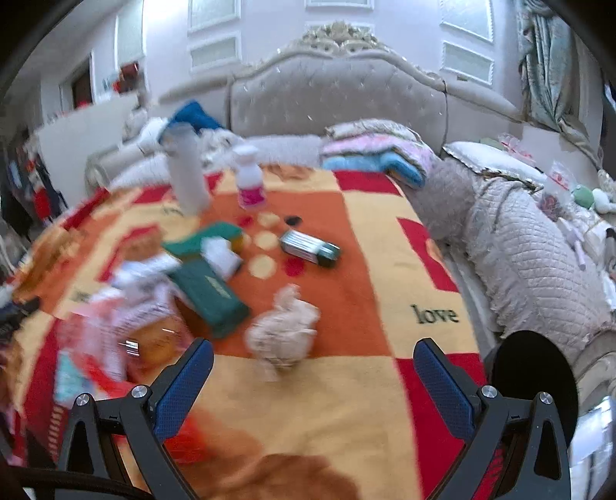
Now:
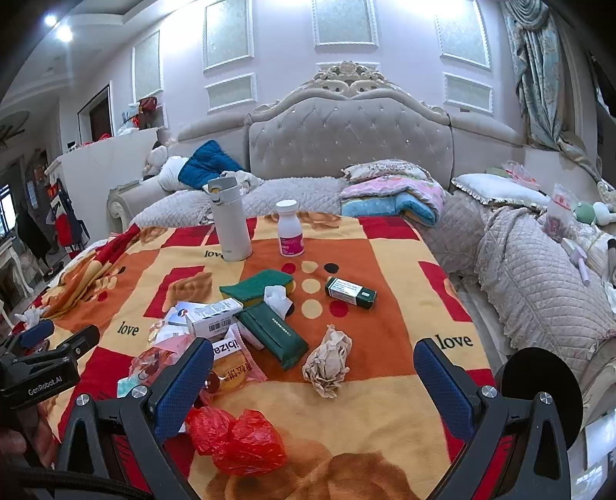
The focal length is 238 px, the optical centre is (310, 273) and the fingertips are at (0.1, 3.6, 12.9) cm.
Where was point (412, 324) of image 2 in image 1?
[382, 289]
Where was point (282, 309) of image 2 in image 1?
[223, 266]
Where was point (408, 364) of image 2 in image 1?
[373, 340]
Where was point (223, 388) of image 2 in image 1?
[147, 360]
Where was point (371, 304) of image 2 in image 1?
[333, 263]
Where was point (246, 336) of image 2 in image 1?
[182, 299]
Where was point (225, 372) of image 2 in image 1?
[149, 341]
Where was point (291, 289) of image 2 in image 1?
[239, 243]
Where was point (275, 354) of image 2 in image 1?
[203, 318]
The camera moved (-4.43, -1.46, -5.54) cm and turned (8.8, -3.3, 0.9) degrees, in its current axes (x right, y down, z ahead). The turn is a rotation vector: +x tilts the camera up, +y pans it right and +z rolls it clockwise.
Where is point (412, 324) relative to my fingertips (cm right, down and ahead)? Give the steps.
In image 1: (382, 289)
Lens distortion: too large to triangulate
Depth ≈ 29.8 cm
Right of the camera ≈ 14.0 cm
Down from the camera ≈ 7.0 cm
From the fingertips = (right, down, depth) - fingertips = (14.0, 7.0, 29.8) - (0.1, 3.6, 12.9) = (13.9, 3.4, 16.9) cm
Between the fingers? no
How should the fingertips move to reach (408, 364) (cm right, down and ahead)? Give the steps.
In image 1: (373, 340)
Lens distortion: too large to triangulate
Depth ≈ 24.7 cm
Right of the camera ≈ 11.5 cm
Down from the camera ≈ 10.7 cm
From the fingertips = (right, down, depth) - fingertips = (11.5, 10.7, 24.7) - (0.1, 3.6, 12.9) = (11.4, 7.1, 11.8) cm
Between the fingers? no
